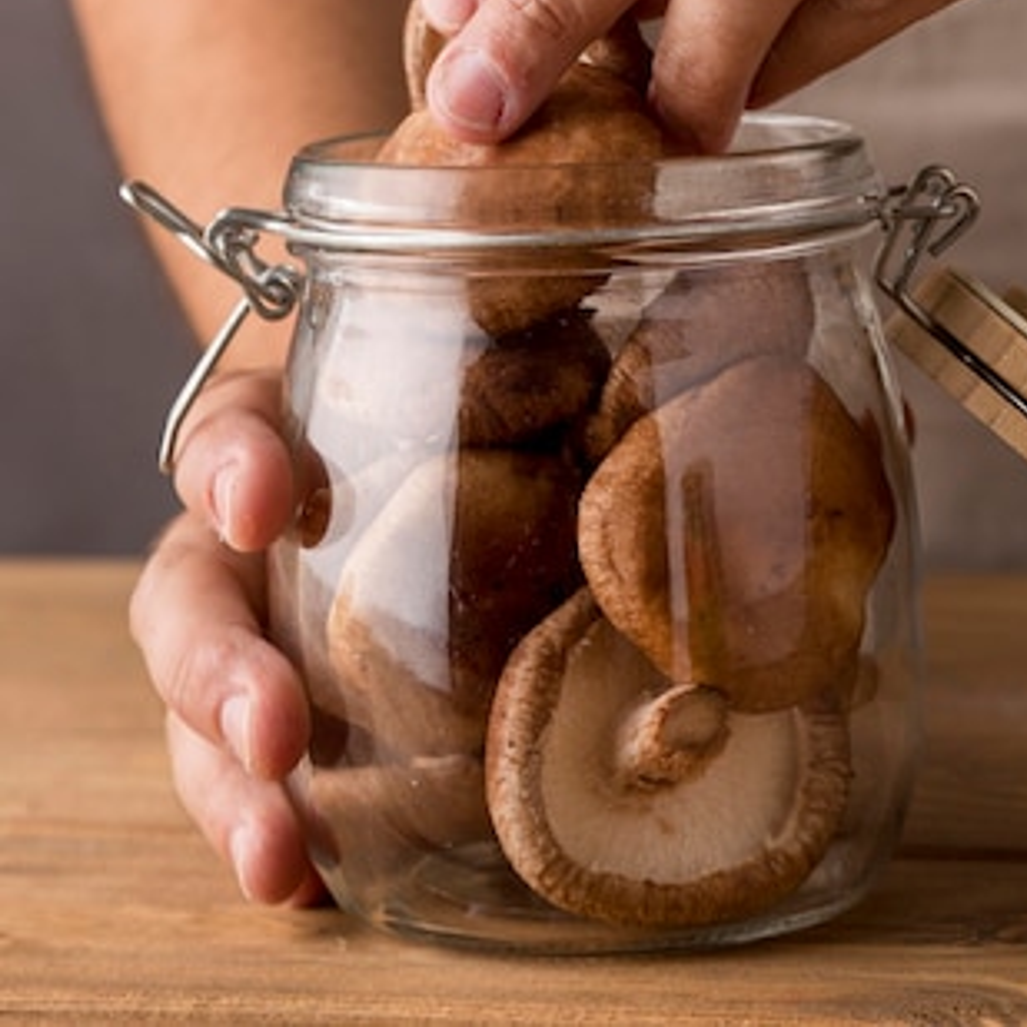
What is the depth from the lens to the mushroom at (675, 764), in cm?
77.5
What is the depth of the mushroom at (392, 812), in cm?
79.5
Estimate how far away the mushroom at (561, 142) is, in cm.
78.6
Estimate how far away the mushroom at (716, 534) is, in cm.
78.0
